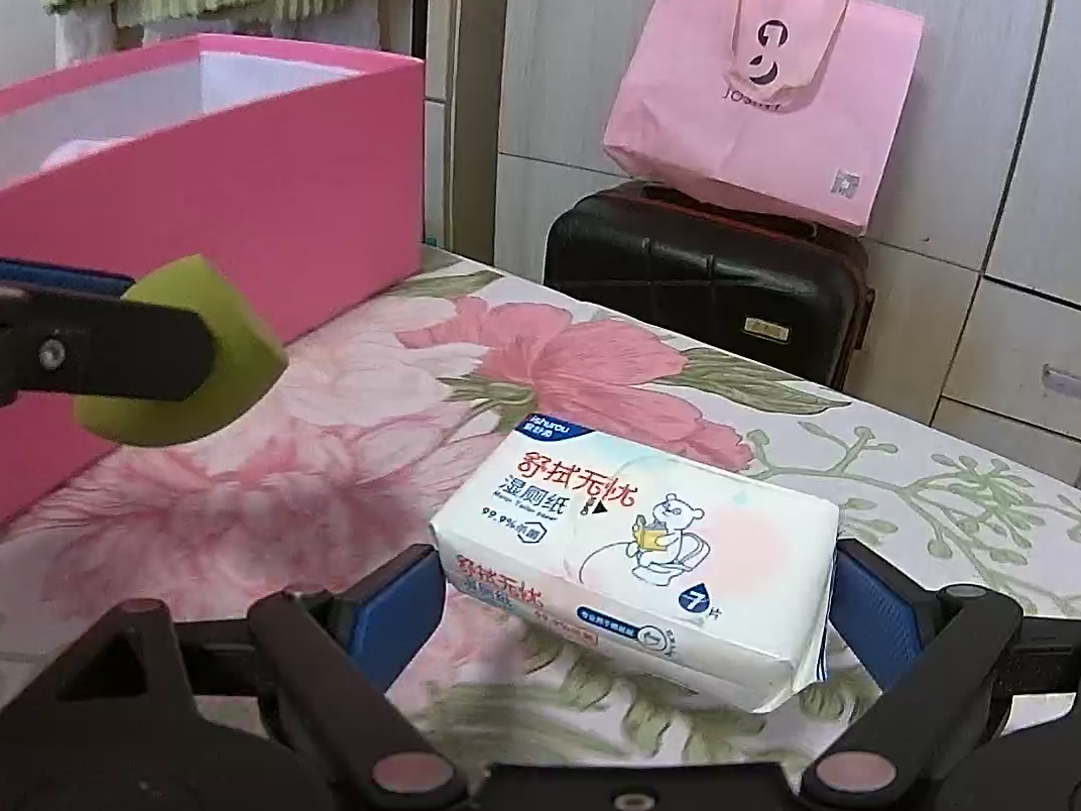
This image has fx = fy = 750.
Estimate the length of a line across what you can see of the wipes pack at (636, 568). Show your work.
Physical span ≈ 4.1 cm
Opposite edges: (609, 658), (671, 454)
Span in pixels = √((671 − 609)² + (658 − 454)²) = 213 px
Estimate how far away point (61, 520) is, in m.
0.199
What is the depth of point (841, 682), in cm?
19.4
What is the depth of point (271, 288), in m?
0.287
